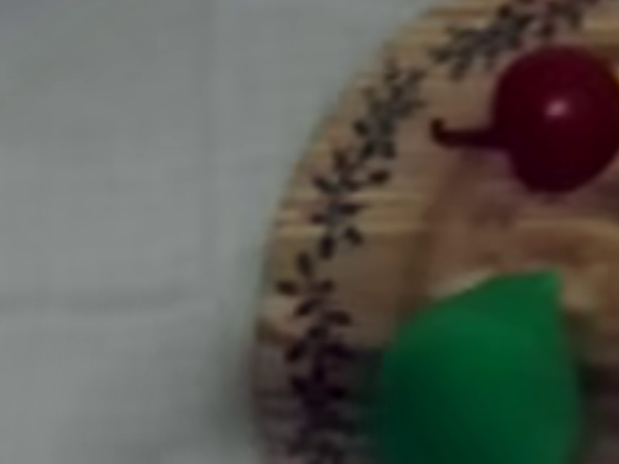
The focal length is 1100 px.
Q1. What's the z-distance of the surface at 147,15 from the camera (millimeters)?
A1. Measured from the camera, the surface at 147,15 is 406mm away.

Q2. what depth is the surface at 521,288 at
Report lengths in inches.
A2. In camera coordinates, the surface at 521,288 has a depth of 12.7in.

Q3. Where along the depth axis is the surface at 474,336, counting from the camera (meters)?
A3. The surface at 474,336 appears at a camera distance of 0.309m.

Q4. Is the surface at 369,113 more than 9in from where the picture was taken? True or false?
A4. true

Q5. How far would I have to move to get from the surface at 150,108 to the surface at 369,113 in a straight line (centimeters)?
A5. Between the surface at 150,108 and the surface at 369,113, the distance is 8.1cm.

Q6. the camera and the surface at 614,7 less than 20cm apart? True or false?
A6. false

